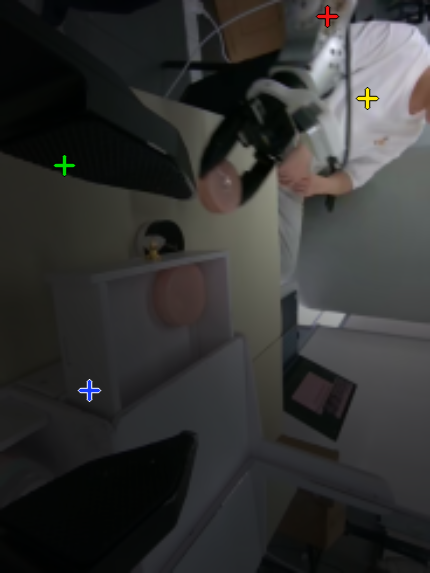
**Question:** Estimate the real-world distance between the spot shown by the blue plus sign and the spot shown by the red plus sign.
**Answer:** Straight line: 39.1 centimetres.

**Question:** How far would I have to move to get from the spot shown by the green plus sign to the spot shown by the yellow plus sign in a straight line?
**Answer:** roughly 113.1 centimetres

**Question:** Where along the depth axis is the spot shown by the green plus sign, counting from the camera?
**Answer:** Roughly 7.5 centimetres from the viewpoint.

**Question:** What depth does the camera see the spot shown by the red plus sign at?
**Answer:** About 33.5 centimetres from the camera.

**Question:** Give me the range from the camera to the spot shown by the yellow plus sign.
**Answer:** Roughly 98.2 centimetres.

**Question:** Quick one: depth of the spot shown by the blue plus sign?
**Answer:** The depth is 21.7 centimetres.

